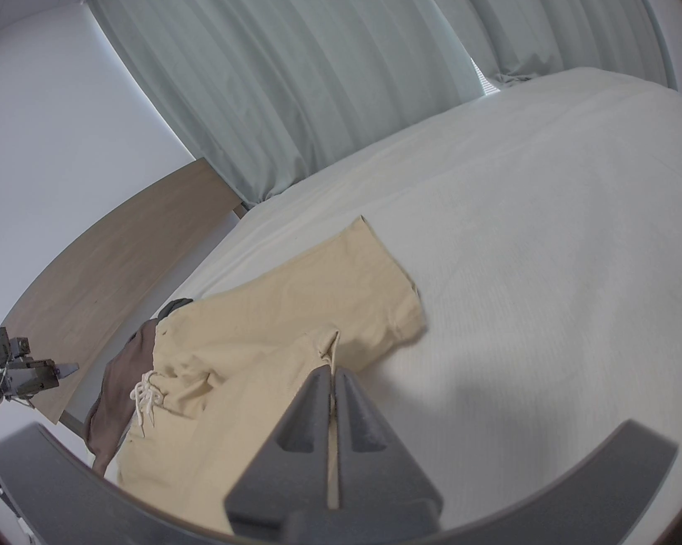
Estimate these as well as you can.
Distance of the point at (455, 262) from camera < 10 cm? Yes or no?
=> no
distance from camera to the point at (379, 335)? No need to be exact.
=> approximately 14 cm
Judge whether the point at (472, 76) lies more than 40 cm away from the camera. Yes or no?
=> yes
